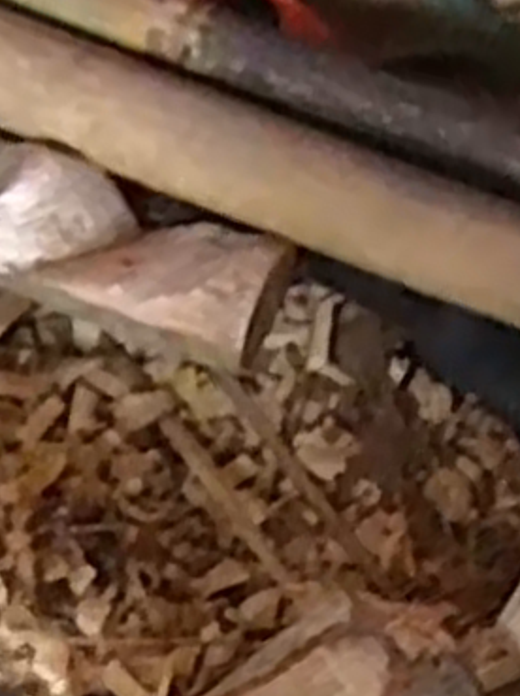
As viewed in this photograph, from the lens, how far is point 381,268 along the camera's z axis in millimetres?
619

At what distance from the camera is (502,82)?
28.98 inches

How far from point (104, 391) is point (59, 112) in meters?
0.132

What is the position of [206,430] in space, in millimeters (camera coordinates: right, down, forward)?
(-25, 38, 646)

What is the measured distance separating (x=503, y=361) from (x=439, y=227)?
7.9cm

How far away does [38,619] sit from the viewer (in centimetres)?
60.2

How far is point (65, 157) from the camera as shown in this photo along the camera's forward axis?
0.652 m

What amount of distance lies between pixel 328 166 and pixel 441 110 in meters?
0.061

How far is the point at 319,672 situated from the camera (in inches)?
21.14

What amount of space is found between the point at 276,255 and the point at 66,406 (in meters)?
0.118

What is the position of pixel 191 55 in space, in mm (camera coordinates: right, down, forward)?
(-32, -139, 663)

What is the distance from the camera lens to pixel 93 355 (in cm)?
65.9

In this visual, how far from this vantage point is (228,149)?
24.77 inches

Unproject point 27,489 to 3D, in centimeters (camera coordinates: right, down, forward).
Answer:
(-10.2, 6.2, 61.9)

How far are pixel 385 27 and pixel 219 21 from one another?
12.9 centimetres

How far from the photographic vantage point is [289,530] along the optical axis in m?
0.629

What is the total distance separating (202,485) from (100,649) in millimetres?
83

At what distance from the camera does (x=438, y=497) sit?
0.634 m
